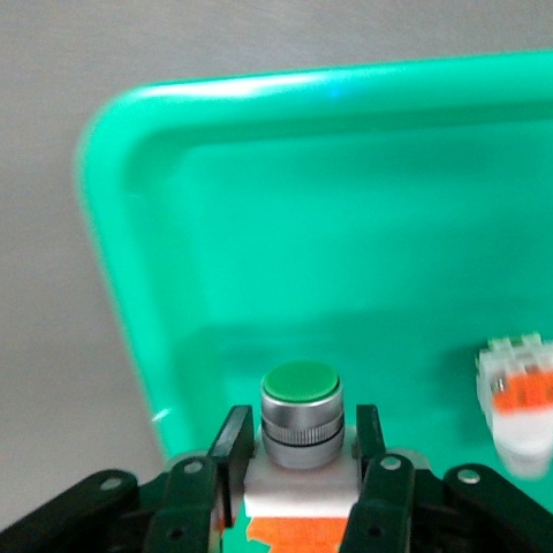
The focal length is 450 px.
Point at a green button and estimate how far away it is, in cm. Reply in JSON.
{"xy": [302, 380], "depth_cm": 14.5}
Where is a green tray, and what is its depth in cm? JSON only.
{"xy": [371, 219], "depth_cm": 18.7}
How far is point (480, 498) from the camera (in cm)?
10.0
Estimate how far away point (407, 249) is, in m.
0.192
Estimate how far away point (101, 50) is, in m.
0.162
